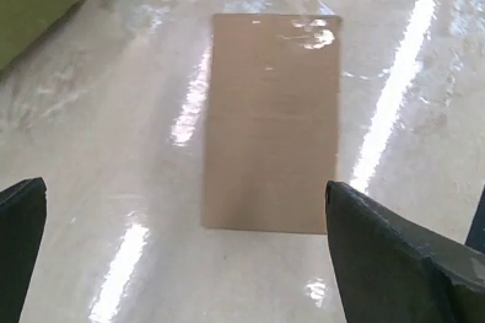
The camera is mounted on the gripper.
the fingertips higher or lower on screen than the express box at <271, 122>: lower
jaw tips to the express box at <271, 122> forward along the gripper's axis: 6 cm
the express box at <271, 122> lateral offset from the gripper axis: right by 4 cm
